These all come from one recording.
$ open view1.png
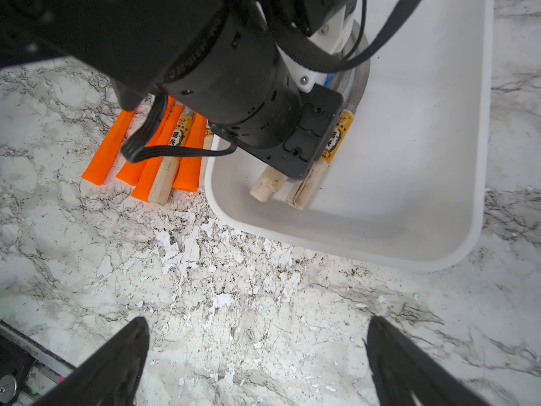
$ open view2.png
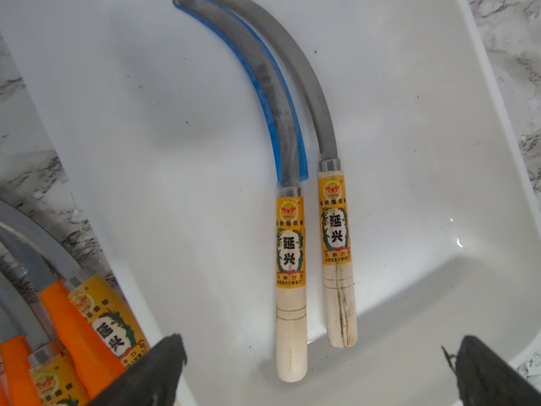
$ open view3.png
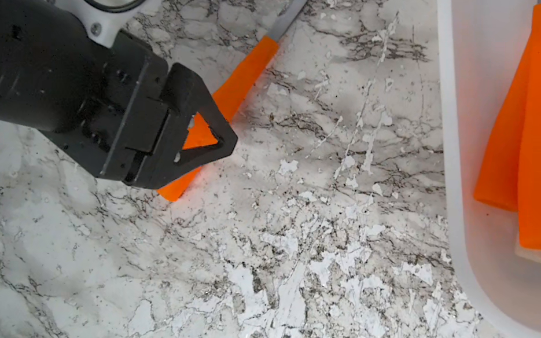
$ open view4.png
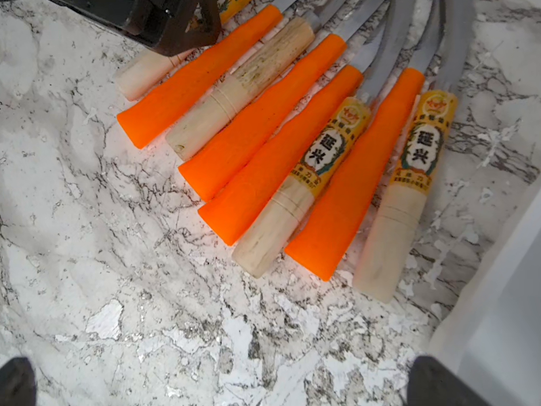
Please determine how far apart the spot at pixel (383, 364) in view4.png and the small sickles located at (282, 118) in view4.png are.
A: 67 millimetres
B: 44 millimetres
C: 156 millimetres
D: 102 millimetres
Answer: C
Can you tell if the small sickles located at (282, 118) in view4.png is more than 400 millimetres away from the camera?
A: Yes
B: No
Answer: B
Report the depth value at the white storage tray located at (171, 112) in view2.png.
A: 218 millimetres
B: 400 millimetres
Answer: A
